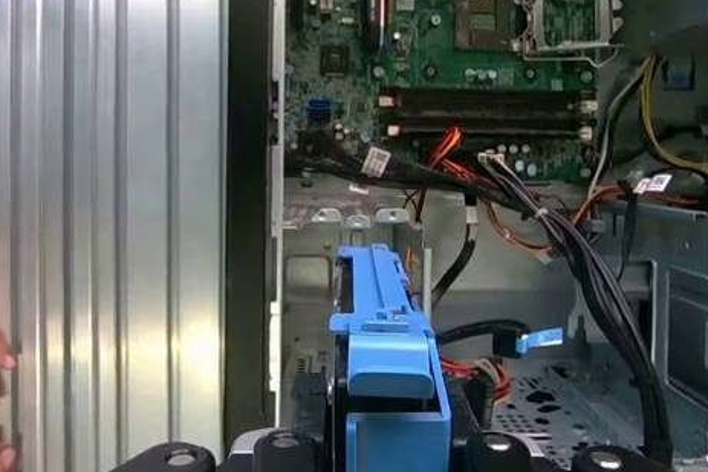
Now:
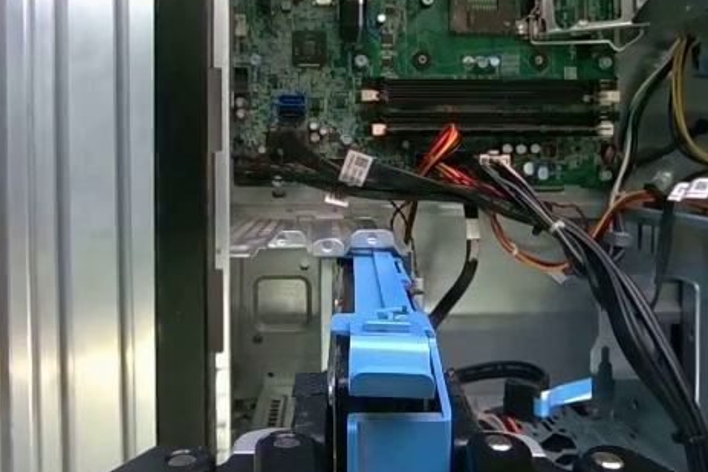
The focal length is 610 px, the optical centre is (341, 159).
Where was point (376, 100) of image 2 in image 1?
[392, 105]
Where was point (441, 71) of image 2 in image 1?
[446, 81]
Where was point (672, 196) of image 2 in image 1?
[636, 189]
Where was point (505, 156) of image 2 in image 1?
[500, 155]
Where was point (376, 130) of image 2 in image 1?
[391, 131]
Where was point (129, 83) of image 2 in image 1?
[179, 87]
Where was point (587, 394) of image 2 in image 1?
[560, 342]
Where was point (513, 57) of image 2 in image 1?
[508, 70]
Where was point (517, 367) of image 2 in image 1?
[505, 323]
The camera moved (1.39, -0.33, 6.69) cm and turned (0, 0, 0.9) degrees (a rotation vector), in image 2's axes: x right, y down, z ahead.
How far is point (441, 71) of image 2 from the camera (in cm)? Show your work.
Match in image 1: (446, 81)
Lens distortion: small
Without the rotation = (446, 81) rotated by (0, 0, -0.9) degrees = (445, 79)
Parallax in y = 79 − 71 = 8 px, too small to triangulate
Depth ≈ 38.4 cm
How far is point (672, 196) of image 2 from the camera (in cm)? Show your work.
Match in image 1: (636, 189)
Lens distortion: small
Without the rotation = (636, 189) rotated by (0, 0, -0.9) degrees = (636, 184)
Parallax in x = 636 − 672 = -36 px
Pixels from centre = 636 − 341 = 295 px
Depth = (focal length × move right − pixels from centre × move ahead) ÷ parallax = (610 × 1.39 − 295 × 6.69) ÷ (-36) = (847.9 − 1973.55) ÷ (-36) = -1125.65 ÷ (-36) = 31.3 cm
